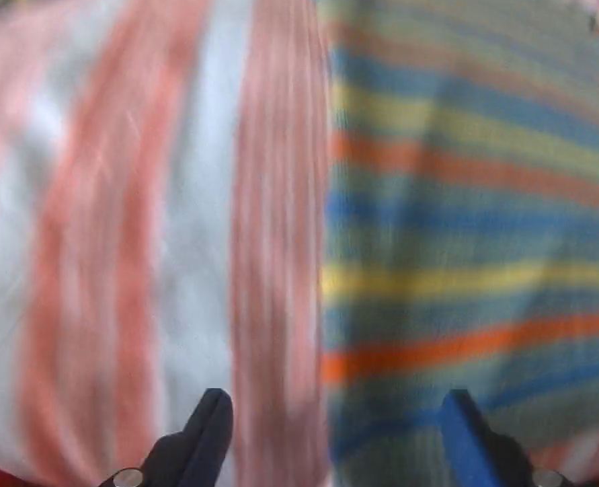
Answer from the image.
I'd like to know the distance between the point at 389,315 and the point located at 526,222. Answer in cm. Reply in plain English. Taking depth into account, the point at 389,315 and the point located at 526,222 are 8.6 cm apart.
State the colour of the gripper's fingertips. The gripper's fingertips are black.
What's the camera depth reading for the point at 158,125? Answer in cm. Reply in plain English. The point at 158,125 lies at roughly 15.3 cm from the camera.
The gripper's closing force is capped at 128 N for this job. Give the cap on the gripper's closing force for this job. 128 N
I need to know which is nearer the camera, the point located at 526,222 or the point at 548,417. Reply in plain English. Of the point at 548,417 and the point located at 526,222, the one nearer the lens is the point at 548,417.
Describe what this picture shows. Two dark gripper fingers are held over striped fabric, with pink and white vertical stripes on the left and a multicoloured band of roughly horizontal stripes on the right.
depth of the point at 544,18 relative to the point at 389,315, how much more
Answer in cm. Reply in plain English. Along the optical axis, the point at 544,18 lies beyond the point at 389,315 by 16.1 cm.
